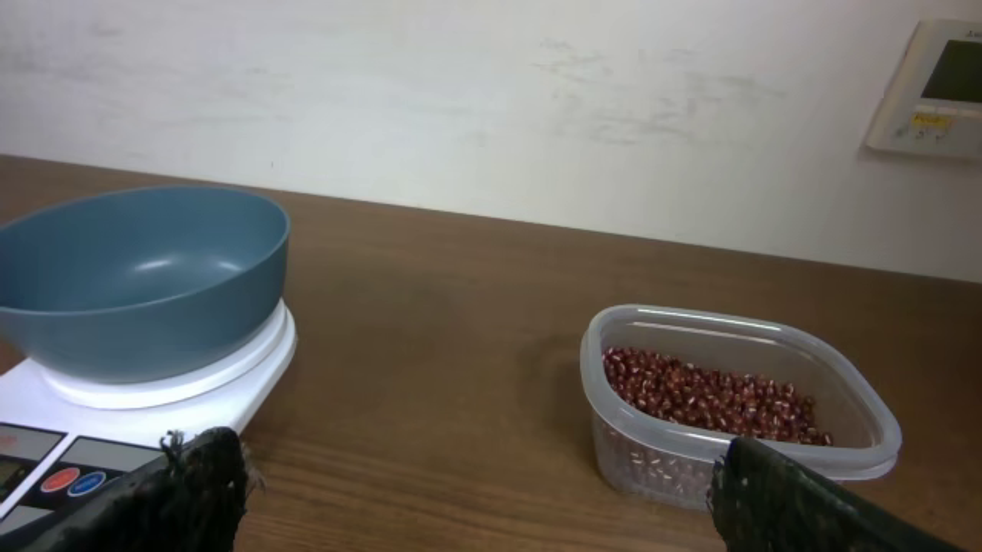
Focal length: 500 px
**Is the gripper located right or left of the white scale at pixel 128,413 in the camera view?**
right

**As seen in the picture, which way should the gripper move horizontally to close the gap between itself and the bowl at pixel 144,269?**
left

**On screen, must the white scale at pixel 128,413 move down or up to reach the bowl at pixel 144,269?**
up

